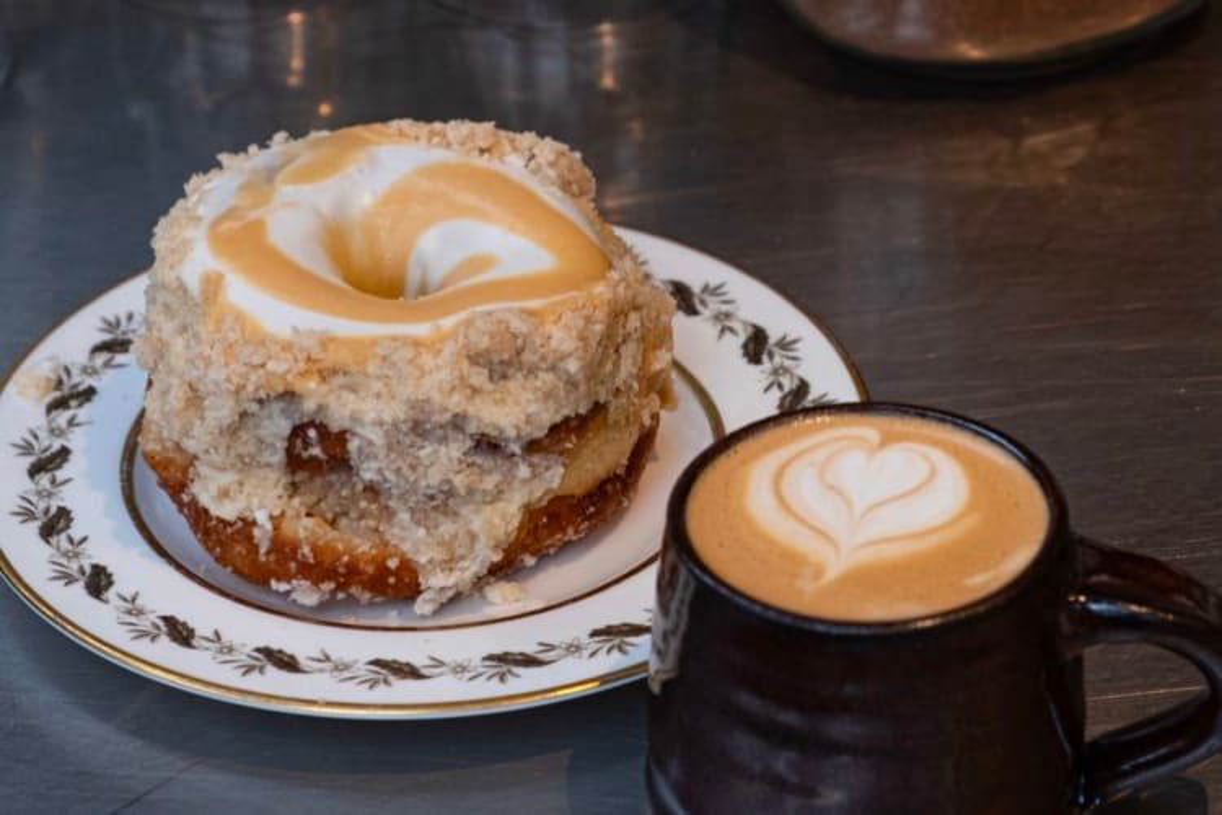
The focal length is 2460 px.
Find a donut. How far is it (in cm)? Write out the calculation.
Pixel: (395, 361)
Opposite edges: (145, 390), (668, 336)
Span in pixels = √((668 − 145)² + (390 − 336)²) = 526 px
Actual span ≈ 10.0 cm
Distance from the camera = focal length × actual span ÷ span in pixels = 2460 × 10.0 ÷ 526 = 46.8 cm
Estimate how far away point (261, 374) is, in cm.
45.2
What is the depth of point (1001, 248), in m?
0.623
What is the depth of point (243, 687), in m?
0.433
